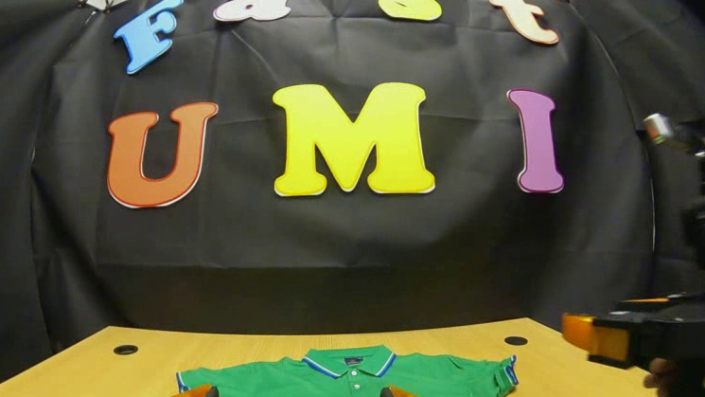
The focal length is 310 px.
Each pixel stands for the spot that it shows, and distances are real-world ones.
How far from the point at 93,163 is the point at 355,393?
818 millimetres

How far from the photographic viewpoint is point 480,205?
0.651m

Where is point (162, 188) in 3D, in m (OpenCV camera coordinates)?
(-0.414, -0.046, 0.580)

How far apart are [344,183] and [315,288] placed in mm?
254

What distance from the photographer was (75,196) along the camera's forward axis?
52.2cm

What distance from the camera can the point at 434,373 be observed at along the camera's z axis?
39.6 cm

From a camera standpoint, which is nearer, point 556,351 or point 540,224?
point 556,351

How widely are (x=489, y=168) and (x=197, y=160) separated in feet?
2.161

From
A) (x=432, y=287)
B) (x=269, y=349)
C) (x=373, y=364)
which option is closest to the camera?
(x=373, y=364)

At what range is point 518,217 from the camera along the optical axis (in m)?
0.658

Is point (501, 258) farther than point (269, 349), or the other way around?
point (501, 258)

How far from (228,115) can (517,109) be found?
28.06 inches

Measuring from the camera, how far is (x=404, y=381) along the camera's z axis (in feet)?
1.228

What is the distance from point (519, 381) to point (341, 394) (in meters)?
0.292

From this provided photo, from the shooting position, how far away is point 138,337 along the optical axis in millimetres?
463

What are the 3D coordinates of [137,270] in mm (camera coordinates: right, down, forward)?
(-477, 161, 534)

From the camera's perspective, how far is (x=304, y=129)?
64.1cm

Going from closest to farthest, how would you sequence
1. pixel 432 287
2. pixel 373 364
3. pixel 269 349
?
pixel 373 364 < pixel 269 349 < pixel 432 287

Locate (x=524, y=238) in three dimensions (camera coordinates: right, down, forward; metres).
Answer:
(0.424, 0.085, 0.654)

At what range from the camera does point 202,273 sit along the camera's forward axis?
559 millimetres

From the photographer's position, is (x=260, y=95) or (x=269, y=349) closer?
(x=269, y=349)

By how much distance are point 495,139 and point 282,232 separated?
1.830 feet

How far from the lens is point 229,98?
2.113ft
